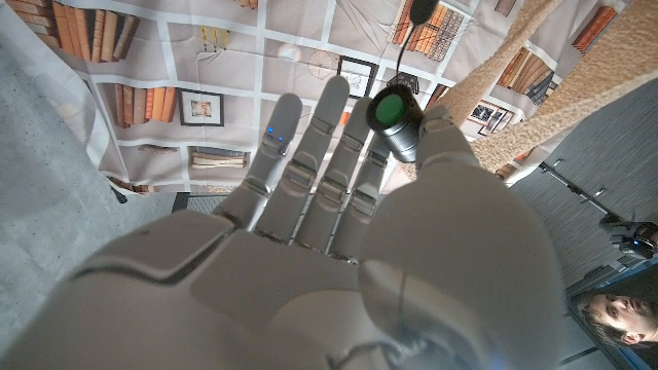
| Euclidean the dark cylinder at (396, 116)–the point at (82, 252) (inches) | 40.7 |
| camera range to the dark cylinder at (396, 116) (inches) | 4.7 |
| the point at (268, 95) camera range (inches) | 24.8 |
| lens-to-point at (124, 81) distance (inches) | 21.4 |
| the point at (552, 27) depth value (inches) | 26.1 |
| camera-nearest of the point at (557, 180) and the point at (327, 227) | point at (327, 227) |
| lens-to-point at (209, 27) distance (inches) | 20.1 |
